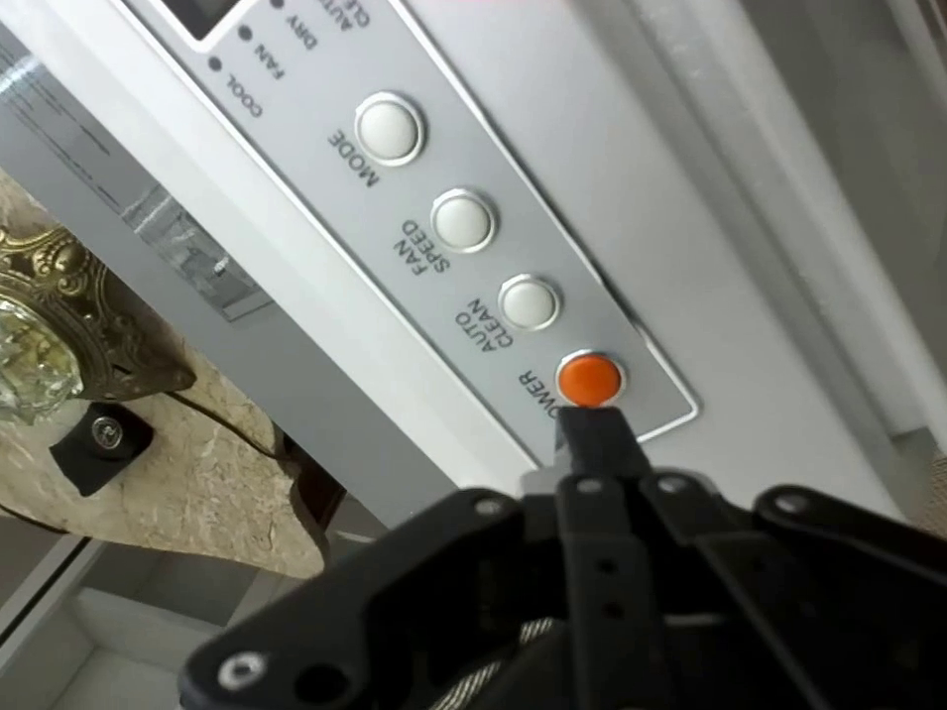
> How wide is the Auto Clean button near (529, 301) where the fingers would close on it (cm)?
1.5 cm
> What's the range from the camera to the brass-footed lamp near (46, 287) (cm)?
56.5 cm
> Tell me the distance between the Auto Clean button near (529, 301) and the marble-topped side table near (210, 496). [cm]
70.9 cm
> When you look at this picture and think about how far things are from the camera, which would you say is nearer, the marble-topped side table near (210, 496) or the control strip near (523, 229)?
The control strip
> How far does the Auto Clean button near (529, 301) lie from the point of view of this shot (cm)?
17.2 cm
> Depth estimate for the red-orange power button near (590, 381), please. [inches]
7.1 in
